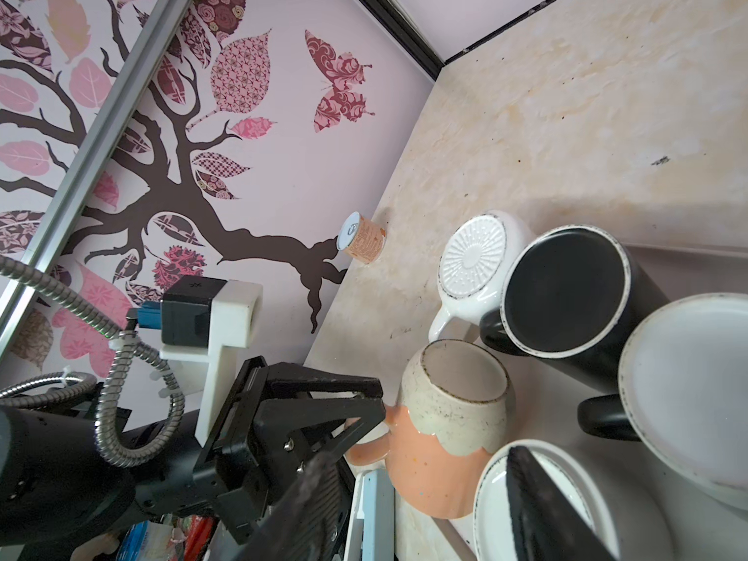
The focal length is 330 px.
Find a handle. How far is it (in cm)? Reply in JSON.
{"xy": [602, 416], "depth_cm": 18.3}
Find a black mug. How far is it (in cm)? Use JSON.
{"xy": [579, 294], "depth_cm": 18.5}
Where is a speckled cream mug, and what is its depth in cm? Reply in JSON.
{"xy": [448, 420], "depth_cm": 21.5}
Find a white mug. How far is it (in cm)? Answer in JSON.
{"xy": [487, 243], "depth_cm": 27.1}
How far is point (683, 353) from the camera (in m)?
0.134
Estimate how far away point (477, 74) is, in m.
0.608
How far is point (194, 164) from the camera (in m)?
0.602
